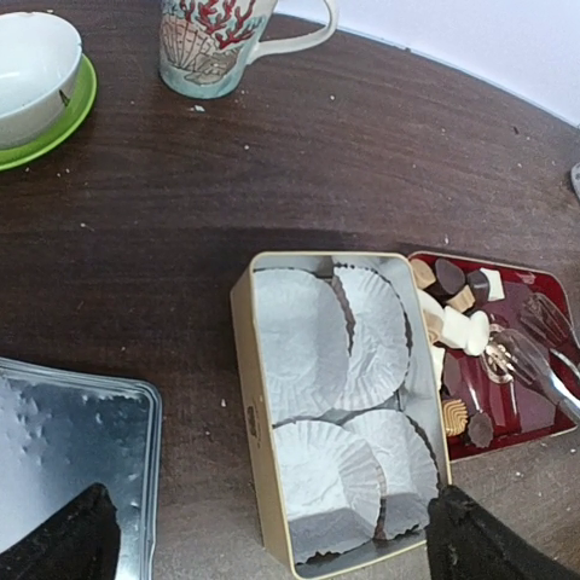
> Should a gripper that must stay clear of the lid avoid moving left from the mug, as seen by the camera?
yes
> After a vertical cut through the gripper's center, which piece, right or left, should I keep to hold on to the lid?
left
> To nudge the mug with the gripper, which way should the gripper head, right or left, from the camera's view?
left
